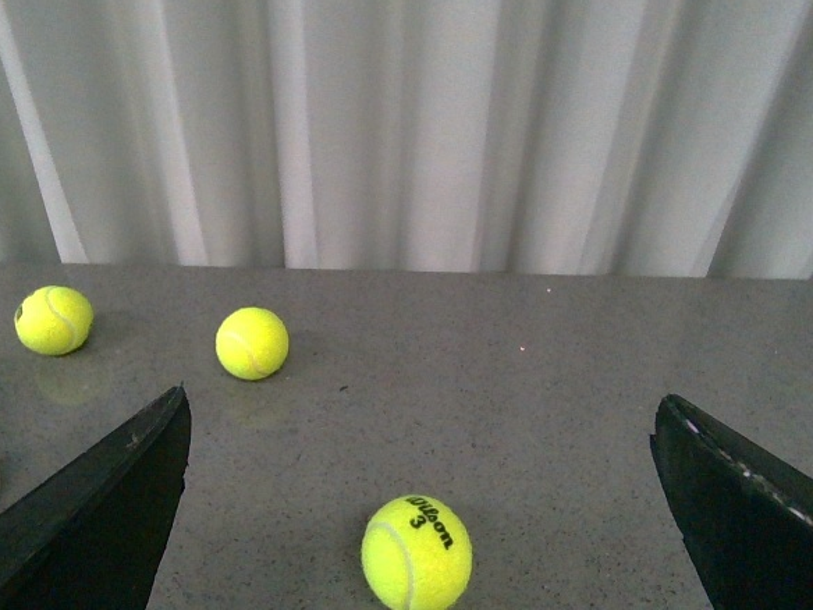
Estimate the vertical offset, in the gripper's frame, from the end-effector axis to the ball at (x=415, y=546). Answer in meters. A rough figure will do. 0.21 meters down
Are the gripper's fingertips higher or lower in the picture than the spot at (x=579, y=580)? higher
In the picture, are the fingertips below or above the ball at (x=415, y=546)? above
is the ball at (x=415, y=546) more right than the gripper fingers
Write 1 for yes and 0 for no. 1
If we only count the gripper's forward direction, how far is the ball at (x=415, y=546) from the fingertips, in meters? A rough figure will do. 0.12 meters
